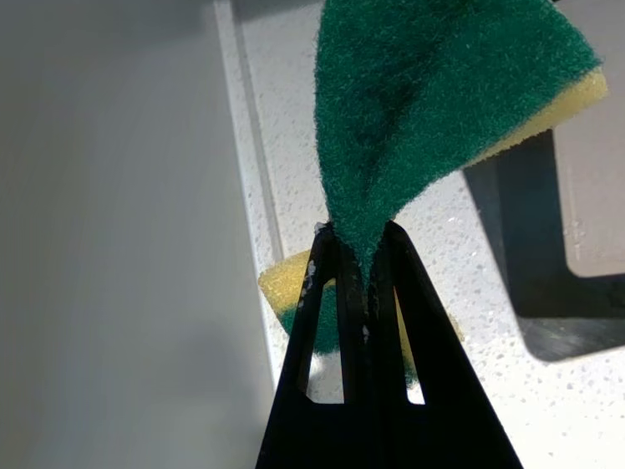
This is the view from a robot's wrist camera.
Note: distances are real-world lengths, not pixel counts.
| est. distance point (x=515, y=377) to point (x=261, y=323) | 186 mm |
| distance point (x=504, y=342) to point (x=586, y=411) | 68 mm |
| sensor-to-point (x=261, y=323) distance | 408 mm |
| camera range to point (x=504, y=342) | 378 mm |
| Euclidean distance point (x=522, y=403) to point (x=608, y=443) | 56 mm |
